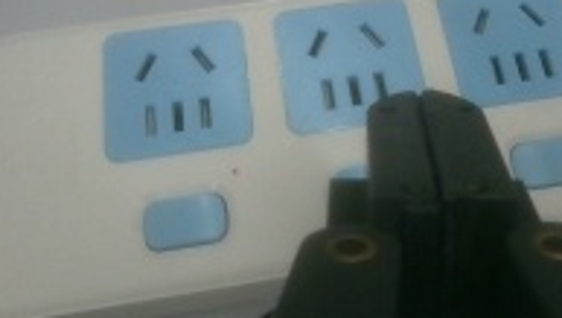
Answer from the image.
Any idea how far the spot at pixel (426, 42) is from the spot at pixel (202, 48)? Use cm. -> 5.6 centimeters
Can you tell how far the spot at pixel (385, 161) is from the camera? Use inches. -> 3.5 inches
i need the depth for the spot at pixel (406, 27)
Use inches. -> 6.1 inches
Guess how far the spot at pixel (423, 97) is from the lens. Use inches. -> 4.5 inches
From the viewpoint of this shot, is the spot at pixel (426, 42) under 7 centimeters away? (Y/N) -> N
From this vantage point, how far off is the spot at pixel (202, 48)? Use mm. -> 157 millimeters
